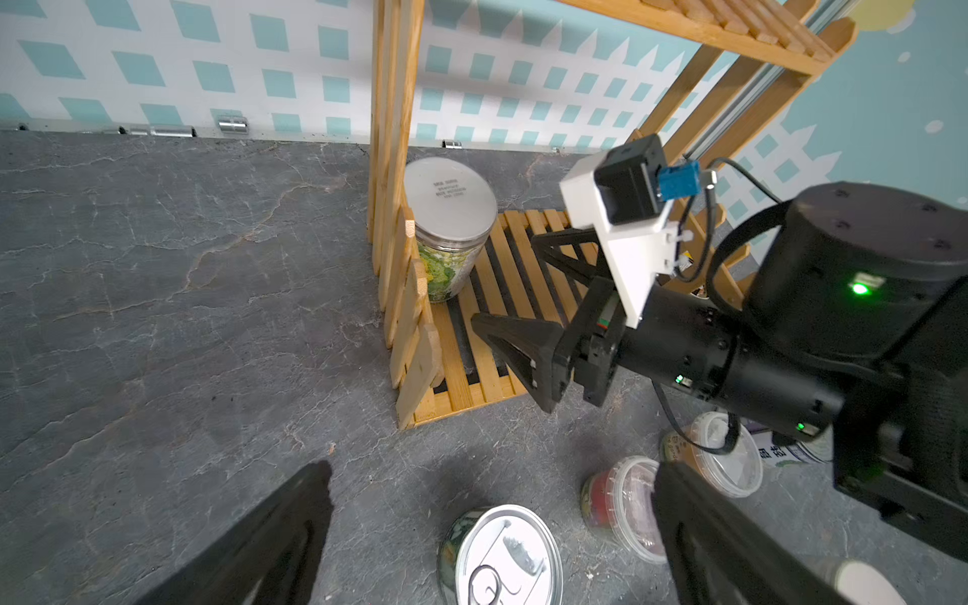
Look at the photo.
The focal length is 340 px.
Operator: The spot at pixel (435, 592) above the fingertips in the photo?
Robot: no
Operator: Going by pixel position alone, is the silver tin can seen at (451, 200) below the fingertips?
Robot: no
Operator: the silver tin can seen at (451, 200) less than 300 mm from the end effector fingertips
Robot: yes
